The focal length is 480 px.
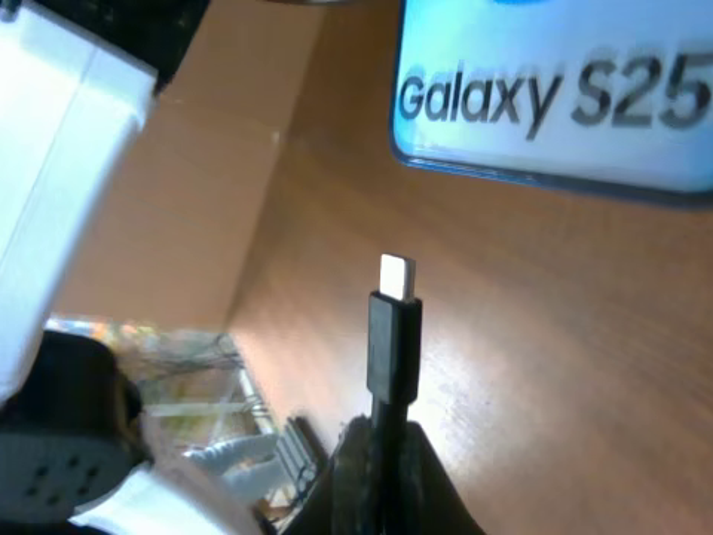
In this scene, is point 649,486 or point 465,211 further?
point 465,211

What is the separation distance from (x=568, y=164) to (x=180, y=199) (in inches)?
33.65

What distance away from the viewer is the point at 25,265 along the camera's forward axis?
0.227 meters

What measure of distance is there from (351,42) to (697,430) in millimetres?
665

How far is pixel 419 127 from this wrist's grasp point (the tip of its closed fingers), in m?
0.063

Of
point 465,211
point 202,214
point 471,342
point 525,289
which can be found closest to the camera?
point 525,289

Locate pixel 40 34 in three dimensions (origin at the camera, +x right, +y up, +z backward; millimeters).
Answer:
(-116, 86, -185)

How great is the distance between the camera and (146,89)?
20.7 centimetres

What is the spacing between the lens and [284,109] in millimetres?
854

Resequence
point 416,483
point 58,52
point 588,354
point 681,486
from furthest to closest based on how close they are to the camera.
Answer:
1. point 588,354
2. point 681,486
3. point 58,52
4. point 416,483

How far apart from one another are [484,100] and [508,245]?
1.198ft

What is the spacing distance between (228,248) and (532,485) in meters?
0.704

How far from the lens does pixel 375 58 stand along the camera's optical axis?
66.5 centimetres

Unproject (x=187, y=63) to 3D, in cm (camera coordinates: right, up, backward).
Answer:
(-25.9, 31.6, -76.4)

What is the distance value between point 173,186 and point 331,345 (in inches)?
16.19

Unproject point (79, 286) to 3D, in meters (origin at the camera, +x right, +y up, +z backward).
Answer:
(-0.465, -0.031, -0.847)

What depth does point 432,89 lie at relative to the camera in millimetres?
93

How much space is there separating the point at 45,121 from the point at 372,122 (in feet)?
1.604

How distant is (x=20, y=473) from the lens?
260 mm

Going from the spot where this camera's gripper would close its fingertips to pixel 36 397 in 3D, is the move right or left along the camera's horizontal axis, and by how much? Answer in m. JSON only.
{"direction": "left", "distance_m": 0.175}

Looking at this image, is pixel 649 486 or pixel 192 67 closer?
pixel 649 486

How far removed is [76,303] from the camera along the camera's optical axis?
85.9cm

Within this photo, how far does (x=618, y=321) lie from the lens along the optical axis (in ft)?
1.099

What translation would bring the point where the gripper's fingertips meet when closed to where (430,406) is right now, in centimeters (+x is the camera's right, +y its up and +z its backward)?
(6.7, -10.5, -38.5)

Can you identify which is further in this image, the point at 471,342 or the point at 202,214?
the point at 202,214

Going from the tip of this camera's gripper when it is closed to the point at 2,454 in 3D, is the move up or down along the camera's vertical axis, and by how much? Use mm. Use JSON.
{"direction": "down", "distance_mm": 57}

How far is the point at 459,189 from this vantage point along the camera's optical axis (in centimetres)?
49.0
